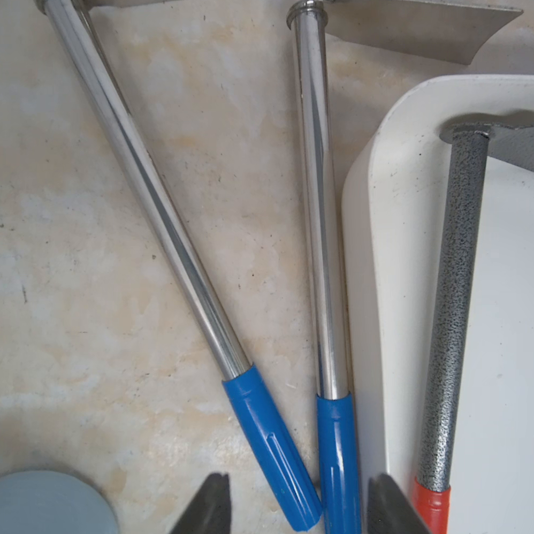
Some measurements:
Q: What is the projected distance from the fingertips to the speckled rough-coated shaft at (471,140) along the approach direction?
A: Counting only the direction the gripper points, the speckled rough-coated shaft at (471,140) is ahead of the jaw tips by 16.8 centimetres.
Q: The gripper needs to line up with the speckled rough-coated shaft at (471,140); what side-to-side move does that take?
A: The side offset from the fingertips to the speckled rough-coated shaft at (471,140) works out to 11.5 centimetres right.
Q: you need to point at the speckled rough-coated shaft at (471,140) - up or down in your camera picture?
A: In this camera frame, the fingers aim at the speckled rough-coated shaft at (471,140) once they move up.
